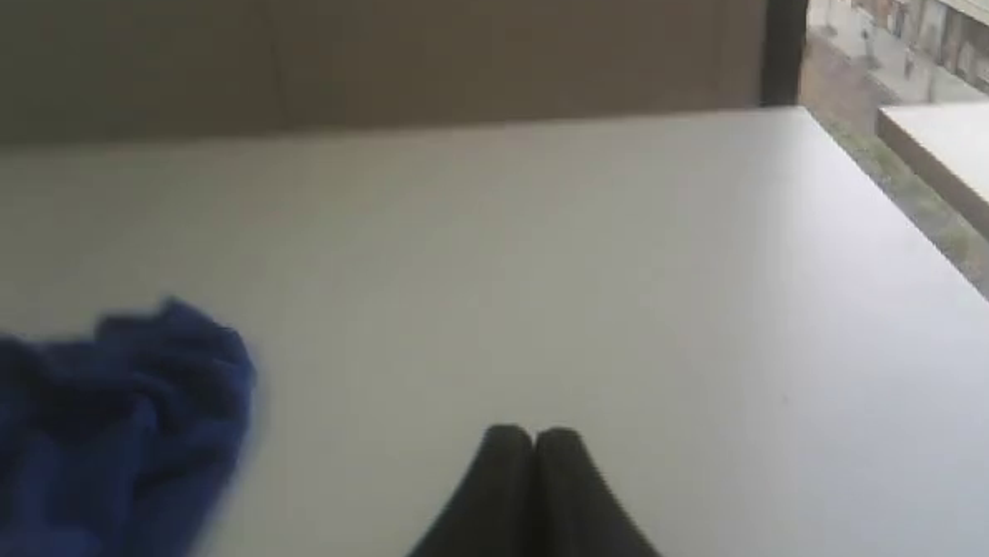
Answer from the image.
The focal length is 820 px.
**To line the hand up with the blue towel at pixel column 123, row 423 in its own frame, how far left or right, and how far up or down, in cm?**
18.2 to the left; 12.3 down

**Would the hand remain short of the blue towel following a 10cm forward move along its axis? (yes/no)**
yes

